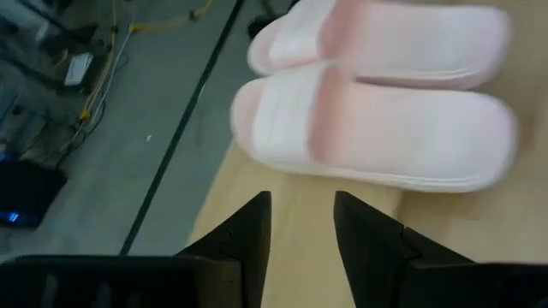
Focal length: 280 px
Scanning sideways across the image, starting from which edge, right or left, would the pink slide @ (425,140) turn up later? Format: JSON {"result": "left"}
Suppose a camera move to centre the pink slide is too large. Which side of centre will the pink slide end up on, left or right? Format: JSON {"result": "left"}
